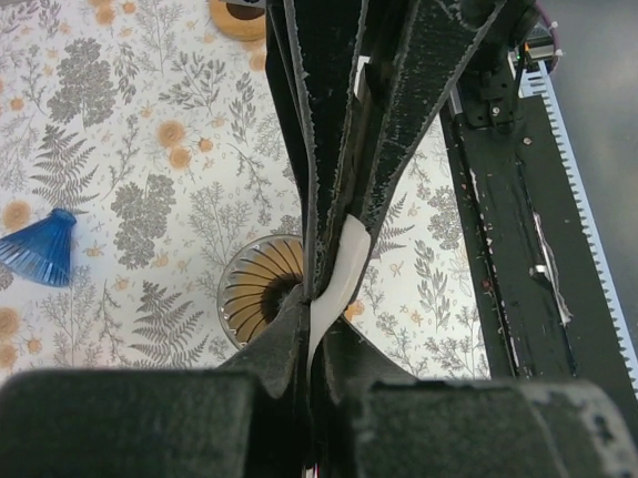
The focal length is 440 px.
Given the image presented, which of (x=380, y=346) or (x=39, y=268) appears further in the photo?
(x=39, y=268)

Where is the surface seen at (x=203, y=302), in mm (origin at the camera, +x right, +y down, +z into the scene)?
(-142, 78, 536)

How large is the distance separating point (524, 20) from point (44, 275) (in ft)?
2.109

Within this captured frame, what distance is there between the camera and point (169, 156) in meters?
0.589

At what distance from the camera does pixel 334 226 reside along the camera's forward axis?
0.106 metres

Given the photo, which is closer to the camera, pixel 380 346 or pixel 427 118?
pixel 427 118

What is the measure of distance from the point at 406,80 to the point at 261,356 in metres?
0.062

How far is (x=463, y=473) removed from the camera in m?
0.029

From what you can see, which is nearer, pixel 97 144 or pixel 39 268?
pixel 39 268

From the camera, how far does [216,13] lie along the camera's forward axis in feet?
2.062

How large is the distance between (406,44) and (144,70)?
2.114 ft

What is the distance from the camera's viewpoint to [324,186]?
0.099 metres

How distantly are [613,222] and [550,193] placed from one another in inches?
3.01

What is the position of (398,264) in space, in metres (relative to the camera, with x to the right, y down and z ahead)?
(0.096, 0.031, 0.524)

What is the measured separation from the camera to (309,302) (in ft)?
0.408

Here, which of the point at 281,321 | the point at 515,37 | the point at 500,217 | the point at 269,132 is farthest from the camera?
the point at 269,132

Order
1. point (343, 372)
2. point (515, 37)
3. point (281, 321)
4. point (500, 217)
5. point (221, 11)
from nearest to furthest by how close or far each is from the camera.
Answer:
1. point (343, 372)
2. point (281, 321)
3. point (515, 37)
4. point (500, 217)
5. point (221, 11)

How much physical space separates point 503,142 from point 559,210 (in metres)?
0.107

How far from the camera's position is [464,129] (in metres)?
0.557

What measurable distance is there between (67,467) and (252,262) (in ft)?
1.177

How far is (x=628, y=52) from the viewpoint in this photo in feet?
1.833

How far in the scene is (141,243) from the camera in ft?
1.845

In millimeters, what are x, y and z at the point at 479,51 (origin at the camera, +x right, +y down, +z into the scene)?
(197, -229, 529)
